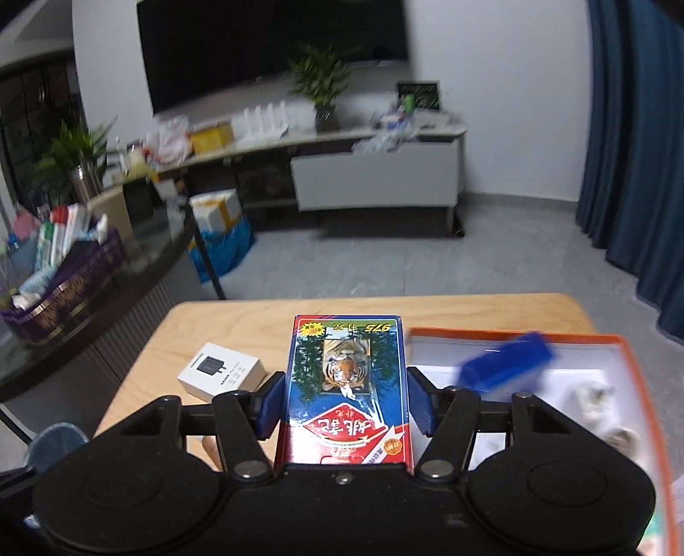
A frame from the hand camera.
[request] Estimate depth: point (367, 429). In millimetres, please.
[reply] Maybe 119mm.
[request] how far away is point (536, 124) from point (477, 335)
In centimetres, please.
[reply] Just about 149.7cm.
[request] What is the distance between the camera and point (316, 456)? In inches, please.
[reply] Maybe 4.4in.
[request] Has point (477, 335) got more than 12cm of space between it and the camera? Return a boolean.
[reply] True
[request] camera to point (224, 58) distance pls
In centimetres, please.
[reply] It's roughly 115.3cm from the lens.
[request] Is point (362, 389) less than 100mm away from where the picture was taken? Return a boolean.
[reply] False
